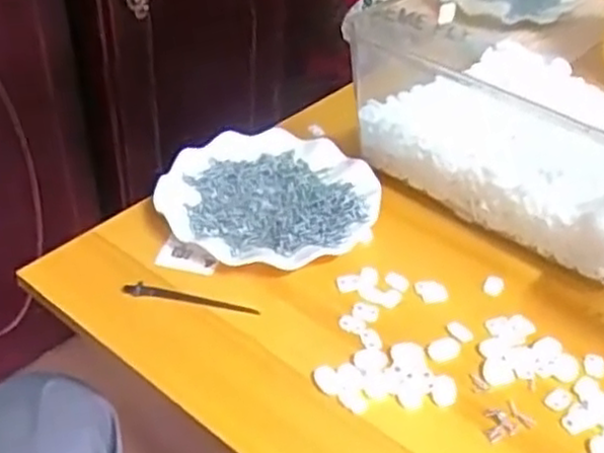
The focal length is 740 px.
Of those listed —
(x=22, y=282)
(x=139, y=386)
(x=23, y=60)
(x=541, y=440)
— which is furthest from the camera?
(x=139, y=386)

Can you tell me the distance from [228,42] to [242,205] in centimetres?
53.5

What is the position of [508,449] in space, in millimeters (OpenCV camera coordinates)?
(133, 144, 480)

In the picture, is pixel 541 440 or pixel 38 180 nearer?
pixel 541 440

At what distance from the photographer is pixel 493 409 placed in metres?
0.500

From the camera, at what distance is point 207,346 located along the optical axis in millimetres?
532

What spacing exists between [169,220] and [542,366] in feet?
1.017

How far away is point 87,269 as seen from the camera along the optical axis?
58.1 cm

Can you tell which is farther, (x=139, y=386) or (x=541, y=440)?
(x=139, y=386)

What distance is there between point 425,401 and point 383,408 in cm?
2.9

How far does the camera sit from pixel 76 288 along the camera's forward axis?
0.565 meters

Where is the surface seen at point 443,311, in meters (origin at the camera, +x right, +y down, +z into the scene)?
(0.108, 0.065, 0.570)

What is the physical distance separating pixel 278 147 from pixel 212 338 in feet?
0.755

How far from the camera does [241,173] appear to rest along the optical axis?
67.6 cm

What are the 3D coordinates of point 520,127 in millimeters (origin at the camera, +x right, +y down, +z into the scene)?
(208, -94, 719)

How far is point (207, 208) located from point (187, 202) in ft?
0.060

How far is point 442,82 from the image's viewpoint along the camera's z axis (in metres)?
0.741

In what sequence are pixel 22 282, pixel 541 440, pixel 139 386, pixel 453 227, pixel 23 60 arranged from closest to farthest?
pixel 541 440 → pixel 22 282 → pixel 453 227 → pixel 23 60 → pixel 139 386

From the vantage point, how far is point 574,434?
1.599 ft

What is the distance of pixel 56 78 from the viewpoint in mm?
910

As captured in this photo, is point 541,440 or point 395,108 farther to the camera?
point 395,108

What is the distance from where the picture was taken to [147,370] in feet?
1.707

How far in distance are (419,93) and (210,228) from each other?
0.849 ft
